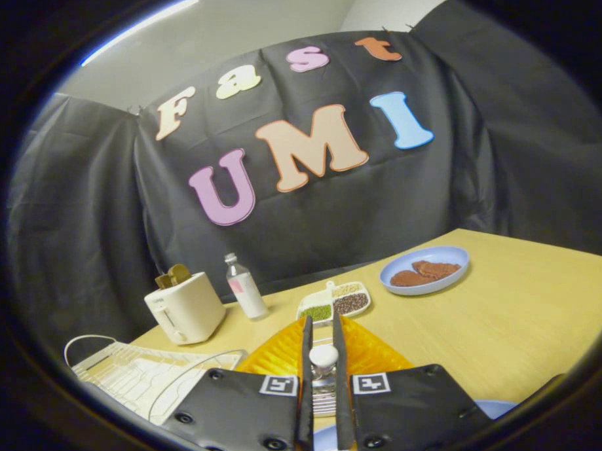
1. Which is farther away in this picture, pixel 356,202 or pixel 246,342?
pixel 356,202
2. Could you tell me how far apart pixel 246,342 and pixel 468,173 really are?
37.6 inches
3. Find the distance between pixel 500,154 and the camera.
21.4 inches
4. What is the direct line distance between pixel 286,341 and pixel 309,150?
30.6 inches
